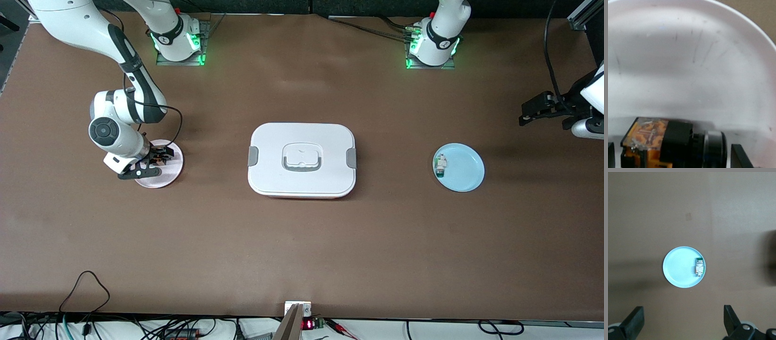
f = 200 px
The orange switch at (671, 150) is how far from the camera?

123 mm.

